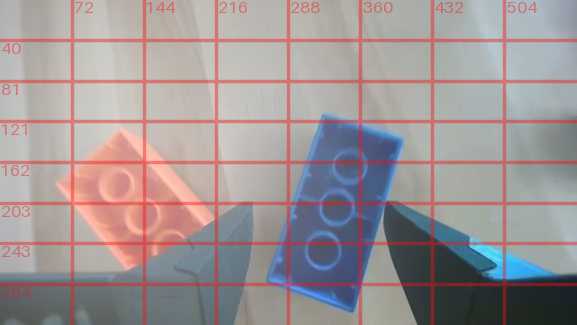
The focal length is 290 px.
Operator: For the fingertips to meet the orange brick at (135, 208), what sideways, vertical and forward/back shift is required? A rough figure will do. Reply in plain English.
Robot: In the tool frame, the orange brick at (135, 208) is offset from the fingertips by 0.07 m left, 0.00 m up and 0.00 m back.
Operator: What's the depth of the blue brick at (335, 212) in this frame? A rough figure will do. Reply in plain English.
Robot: The range from the camera to the blue brick at (335, 212) is 0.11 m.
